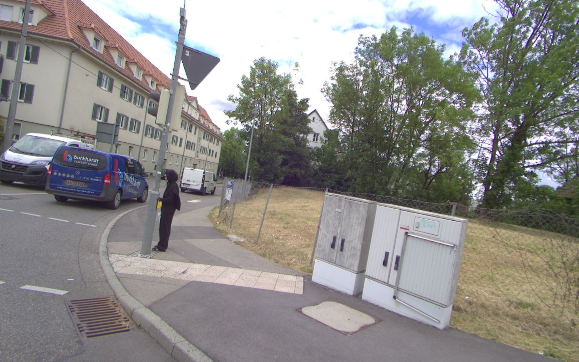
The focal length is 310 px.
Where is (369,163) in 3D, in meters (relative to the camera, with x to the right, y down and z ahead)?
(7.05, -1.48, 27.23)

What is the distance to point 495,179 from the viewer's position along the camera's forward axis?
1742 cm

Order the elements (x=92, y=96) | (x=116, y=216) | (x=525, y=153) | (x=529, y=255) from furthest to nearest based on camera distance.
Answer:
(x=92, y=96), (x=525, y=153), (x=116, y=216), (x=529, y=255)

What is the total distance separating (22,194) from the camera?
10432mm

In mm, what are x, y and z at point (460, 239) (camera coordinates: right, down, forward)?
(2067, 682, 3738)

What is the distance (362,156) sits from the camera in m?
26.9

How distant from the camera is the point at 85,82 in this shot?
2600cm

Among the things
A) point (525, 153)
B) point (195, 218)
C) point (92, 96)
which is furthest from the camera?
point (92, 96)

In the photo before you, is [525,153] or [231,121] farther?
[231,121]

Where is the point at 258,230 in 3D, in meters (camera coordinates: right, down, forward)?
(-0.92, 1.43, 9.18)

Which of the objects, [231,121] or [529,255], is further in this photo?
[231,121]

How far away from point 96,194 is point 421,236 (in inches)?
373

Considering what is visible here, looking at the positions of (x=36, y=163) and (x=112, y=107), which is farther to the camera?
(x=112, y=107)

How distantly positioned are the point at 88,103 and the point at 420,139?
30388mm

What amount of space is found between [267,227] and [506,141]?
1542 centimetres

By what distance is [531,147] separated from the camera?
15.3 metres

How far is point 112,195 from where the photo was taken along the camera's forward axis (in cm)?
1011

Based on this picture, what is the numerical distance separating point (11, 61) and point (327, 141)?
3317 centimetres

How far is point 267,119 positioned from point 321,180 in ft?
35.4

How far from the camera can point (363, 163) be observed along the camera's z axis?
30.6m

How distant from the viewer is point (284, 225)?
10.3 metres

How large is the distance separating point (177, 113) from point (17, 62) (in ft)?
68.0

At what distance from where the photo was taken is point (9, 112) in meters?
23.4
